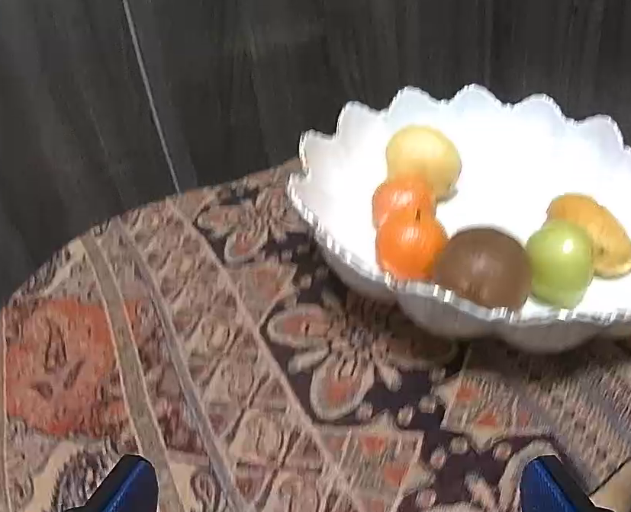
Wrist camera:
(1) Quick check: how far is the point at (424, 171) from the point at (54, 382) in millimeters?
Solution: 300 mm
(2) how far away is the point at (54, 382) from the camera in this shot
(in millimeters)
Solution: 269 mm
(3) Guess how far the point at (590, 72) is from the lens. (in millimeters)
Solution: 444 mm
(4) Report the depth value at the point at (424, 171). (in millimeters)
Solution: 338 mm
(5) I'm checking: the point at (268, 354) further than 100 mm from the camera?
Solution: Yes
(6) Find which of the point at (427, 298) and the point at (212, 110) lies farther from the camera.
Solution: The point at (212, 110)
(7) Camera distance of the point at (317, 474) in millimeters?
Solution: 208 mm
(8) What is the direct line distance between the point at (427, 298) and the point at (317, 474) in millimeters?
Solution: 99 mm
